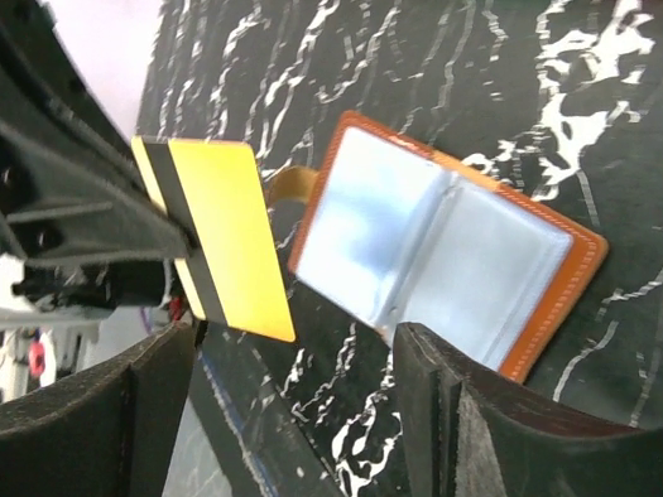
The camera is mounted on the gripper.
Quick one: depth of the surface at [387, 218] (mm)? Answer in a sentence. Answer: That's 259 mm.
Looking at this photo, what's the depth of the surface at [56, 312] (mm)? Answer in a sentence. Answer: That's 448 mm.
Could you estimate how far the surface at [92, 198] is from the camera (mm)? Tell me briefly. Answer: Approximately 193 mm.
